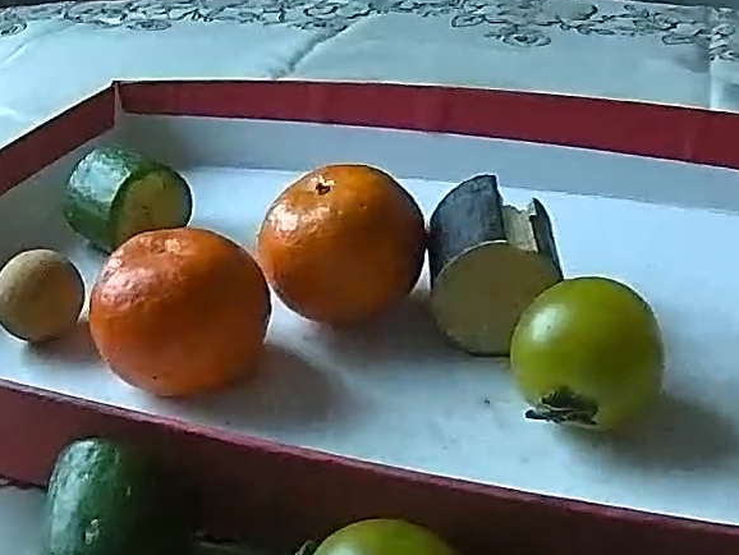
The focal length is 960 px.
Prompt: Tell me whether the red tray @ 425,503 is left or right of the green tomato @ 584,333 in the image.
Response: left

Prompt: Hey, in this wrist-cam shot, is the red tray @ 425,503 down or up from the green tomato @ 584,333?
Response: down

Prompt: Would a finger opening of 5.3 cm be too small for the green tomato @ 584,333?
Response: nope

